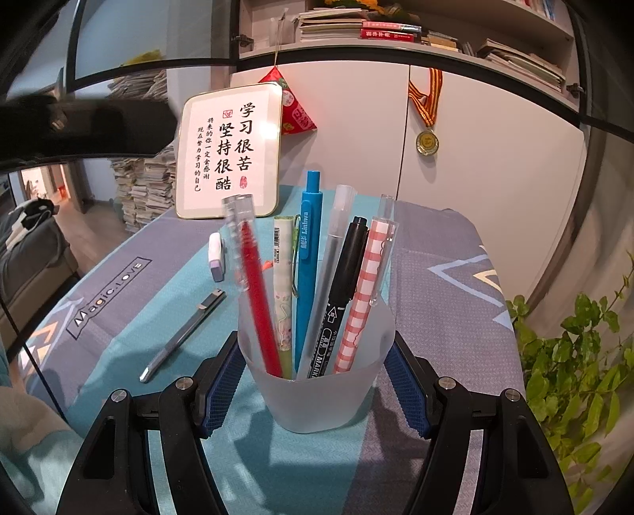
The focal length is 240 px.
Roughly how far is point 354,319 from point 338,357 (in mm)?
27

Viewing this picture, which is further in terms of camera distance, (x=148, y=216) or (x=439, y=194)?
(x=148, y=216)

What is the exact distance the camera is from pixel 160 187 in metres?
0.983

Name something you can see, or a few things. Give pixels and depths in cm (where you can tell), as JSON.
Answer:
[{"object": "red pen", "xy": [258, 301], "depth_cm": 11.3}, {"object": "leafy plant", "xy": [575, 357]}, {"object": "pink checked pen", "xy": [363, 293], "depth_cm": 11.3}, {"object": "frosted plastic pen cup", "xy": [317, 396], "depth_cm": 9.5}, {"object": "black marker", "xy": [341, 293], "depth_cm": 12.3}, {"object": "blue pen", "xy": [307, 269], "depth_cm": 12.2}]

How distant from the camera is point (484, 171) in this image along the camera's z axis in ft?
1.513

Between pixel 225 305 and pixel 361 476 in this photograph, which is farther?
pixel 225 305

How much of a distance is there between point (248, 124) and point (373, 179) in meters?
0.372

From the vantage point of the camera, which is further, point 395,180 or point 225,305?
point 395,180

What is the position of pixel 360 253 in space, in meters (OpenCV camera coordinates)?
(0.022, -0.008, 0.117)

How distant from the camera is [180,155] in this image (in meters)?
0.354

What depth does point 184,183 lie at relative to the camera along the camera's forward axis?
0.366 meters

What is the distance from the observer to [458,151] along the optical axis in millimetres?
465

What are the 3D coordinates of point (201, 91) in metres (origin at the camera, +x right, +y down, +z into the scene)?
(-0.340, -0.539, 0.529)

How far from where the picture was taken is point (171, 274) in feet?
0.887

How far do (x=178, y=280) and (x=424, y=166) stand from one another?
0.580 m

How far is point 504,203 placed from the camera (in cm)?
48.0

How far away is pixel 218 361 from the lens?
0.284ft

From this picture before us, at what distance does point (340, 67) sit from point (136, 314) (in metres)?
0.646
